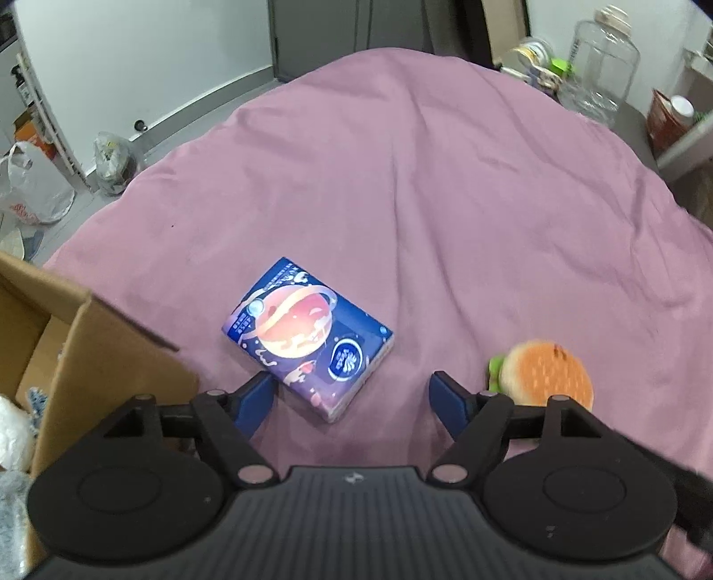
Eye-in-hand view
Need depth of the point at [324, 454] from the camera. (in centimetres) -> 14.5 centimetres
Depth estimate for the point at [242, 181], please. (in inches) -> 9.1 inches
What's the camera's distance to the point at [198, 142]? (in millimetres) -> 258 millimetres
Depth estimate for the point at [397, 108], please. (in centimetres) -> 26.6 centimetres
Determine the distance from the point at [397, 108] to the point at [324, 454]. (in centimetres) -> 28.1 centimetres
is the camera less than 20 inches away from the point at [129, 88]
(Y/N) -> N
